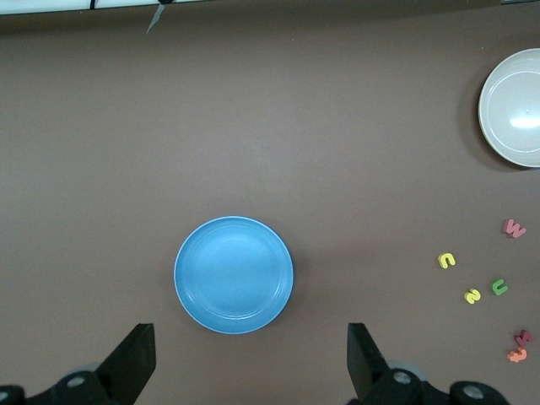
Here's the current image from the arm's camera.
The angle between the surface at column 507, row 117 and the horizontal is 1°.
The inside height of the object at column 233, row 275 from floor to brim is 16 millimeters.
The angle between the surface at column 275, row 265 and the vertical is 84°.
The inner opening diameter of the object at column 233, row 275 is 187 millimeters.
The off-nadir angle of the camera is 1°.
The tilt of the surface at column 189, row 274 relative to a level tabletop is 23°.
